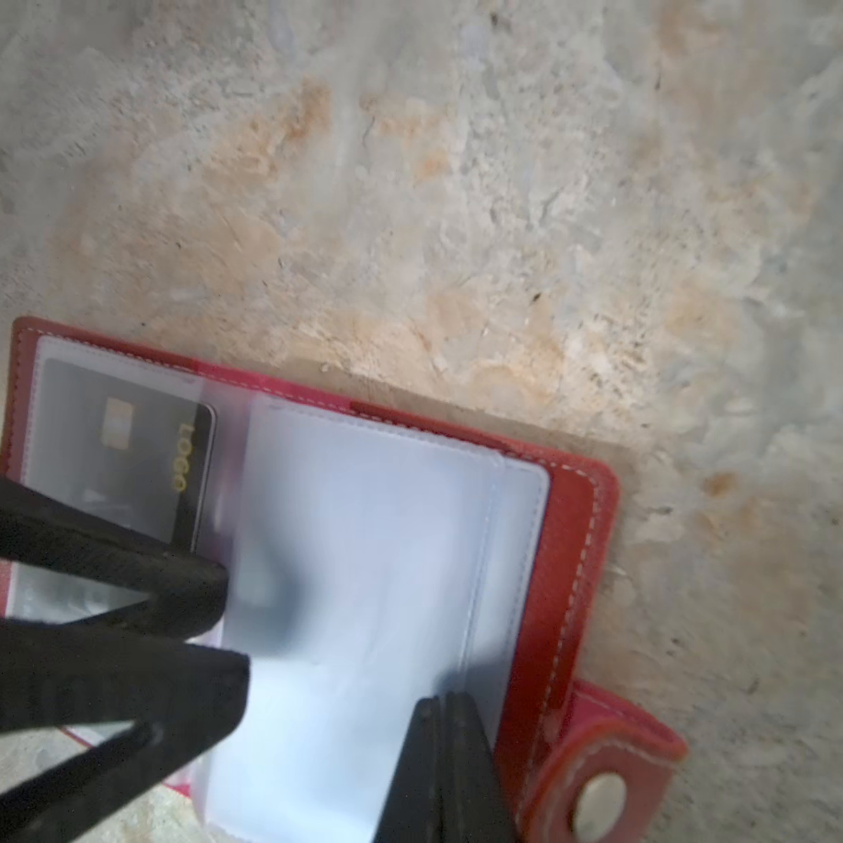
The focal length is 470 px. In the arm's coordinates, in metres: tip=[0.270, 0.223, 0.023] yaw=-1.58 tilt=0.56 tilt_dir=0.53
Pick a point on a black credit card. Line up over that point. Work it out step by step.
Black credit card: at (135, 445)
Going straight down, the gripper lands at: (454, 699)
Error right in the image ≈ -0.086 m
Error up in the image ≈ 0.054 m
Image right, in the arm's axes = (cos(yaw), sin(yaw)) = (cos(-1.58), sin(-1.58)) = (-0.009, -1.000)
Image up, in the arm's axes = (-sin(yaw), cos(yaw)) = (1.000, -0.009)
Move = error right × image right + error up × image up = -0.086 × (-0.009, -1.000) + 0.054 × (1.000, -0.009) = (0.055, 0.086) m
New position = tip + move = (0.270, 0.223) + (0.055, 0.086) = (0.325, 0.309) m
Distance to move = √(0.055² + 0.086²) = 0.102 m
Already lined up (within 0.02 m)? 0.102 ≥ 0.02, so no
